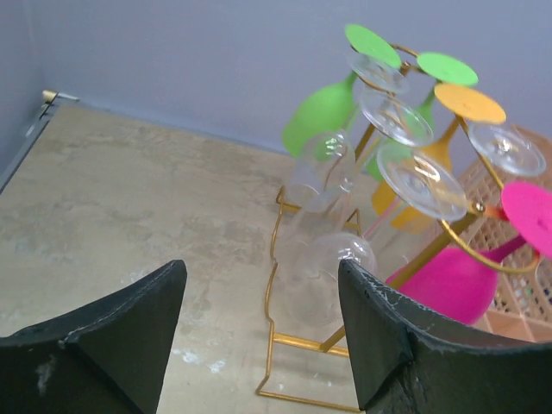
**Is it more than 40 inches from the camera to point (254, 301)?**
no

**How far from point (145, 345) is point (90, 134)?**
24.0 inches

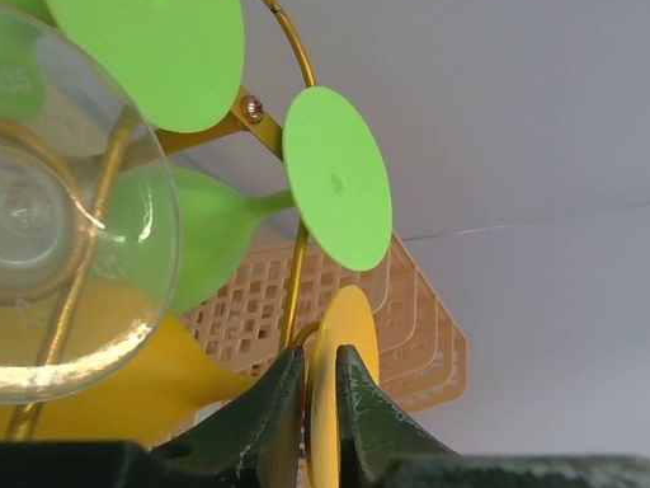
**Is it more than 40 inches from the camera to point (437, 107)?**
no

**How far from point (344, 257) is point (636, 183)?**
25.6 inches

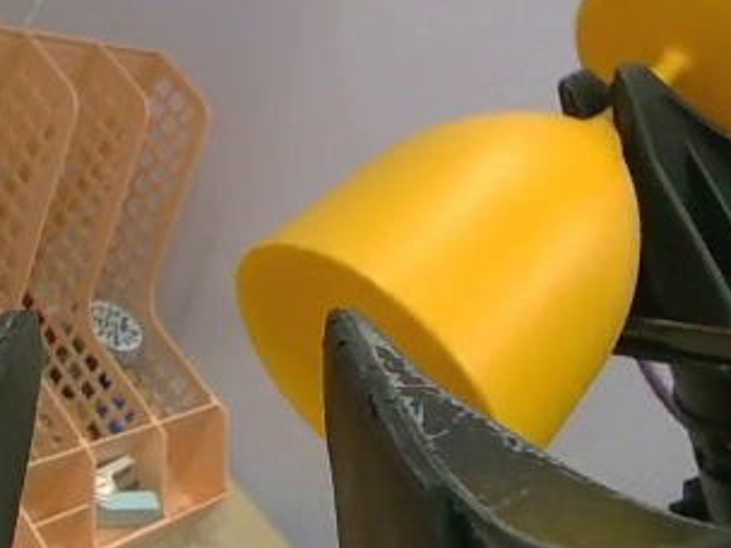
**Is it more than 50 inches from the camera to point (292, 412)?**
no

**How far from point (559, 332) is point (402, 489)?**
5.4 inches

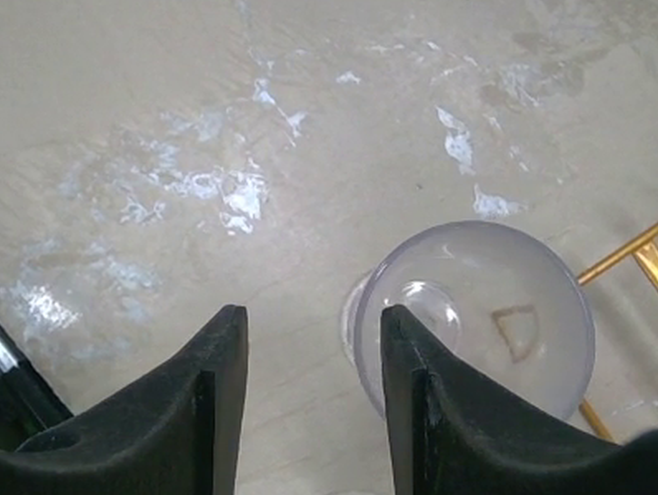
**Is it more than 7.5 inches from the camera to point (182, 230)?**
yes

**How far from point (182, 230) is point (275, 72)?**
4.1 inches

